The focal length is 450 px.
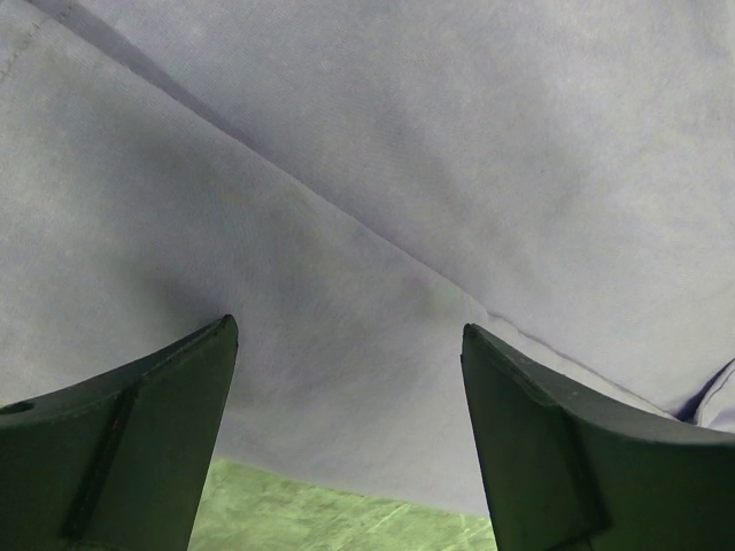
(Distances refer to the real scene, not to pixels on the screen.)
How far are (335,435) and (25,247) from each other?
0.14 meters

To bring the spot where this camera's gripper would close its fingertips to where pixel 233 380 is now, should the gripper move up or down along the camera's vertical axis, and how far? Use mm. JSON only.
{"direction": "down", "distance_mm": 22}

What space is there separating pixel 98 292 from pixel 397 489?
18.4cm

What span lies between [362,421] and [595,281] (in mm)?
133

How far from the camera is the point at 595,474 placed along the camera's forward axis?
63mm

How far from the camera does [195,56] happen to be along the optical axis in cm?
11.9

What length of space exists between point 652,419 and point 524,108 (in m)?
0.12

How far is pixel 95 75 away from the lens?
0.373 ft

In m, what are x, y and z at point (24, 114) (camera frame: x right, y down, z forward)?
(-0.086, -0.042, 0.112)

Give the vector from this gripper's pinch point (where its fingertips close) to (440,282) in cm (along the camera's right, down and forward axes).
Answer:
(3.7, -1.6, 3.7)

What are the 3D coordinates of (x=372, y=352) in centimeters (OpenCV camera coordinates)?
(0.3, 3.2, 19.1)

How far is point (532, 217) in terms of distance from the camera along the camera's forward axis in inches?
7.37

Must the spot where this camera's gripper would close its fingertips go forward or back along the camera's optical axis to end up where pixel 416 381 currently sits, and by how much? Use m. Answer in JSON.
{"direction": "forward", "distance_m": 0.060}

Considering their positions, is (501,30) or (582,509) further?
(501,30)

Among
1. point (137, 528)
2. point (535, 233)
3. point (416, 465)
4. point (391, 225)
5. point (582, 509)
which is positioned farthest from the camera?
point (416, 465)

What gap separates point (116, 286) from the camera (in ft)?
0.46

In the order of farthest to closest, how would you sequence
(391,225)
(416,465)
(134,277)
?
1. (416,465)
2. (391,225)
3. (134,277)

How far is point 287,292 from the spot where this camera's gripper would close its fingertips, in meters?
0.03

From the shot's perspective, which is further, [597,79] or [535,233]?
[535,233]

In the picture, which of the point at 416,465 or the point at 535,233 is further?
the point at 416,465

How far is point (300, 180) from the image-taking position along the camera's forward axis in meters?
0.14

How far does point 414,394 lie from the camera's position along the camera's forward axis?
0.21 metres

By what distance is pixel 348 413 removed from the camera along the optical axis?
0.667 feet

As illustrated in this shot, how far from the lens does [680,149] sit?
19.9 cm

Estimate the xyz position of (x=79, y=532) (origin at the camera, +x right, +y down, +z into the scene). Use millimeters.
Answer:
(-47, 42, 73)

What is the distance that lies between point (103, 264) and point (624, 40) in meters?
0.20

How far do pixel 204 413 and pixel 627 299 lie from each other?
8.58 inches
